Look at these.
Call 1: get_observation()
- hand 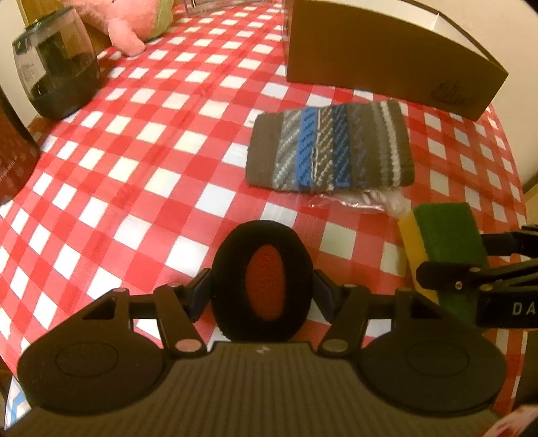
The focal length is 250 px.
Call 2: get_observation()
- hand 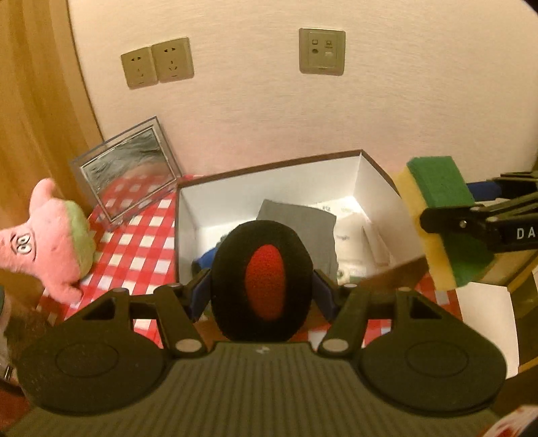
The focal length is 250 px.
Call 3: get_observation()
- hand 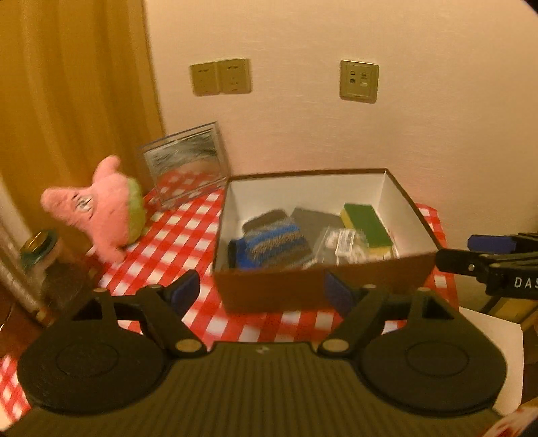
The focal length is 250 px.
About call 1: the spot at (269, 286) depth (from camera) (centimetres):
14.3
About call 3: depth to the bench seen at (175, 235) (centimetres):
54.2
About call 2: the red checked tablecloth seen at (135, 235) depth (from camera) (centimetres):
47.3
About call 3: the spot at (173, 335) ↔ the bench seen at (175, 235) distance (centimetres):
50.7
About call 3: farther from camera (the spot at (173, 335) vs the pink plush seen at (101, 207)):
pink plush seen at (101, 207)
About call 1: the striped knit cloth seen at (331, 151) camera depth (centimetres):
19.6
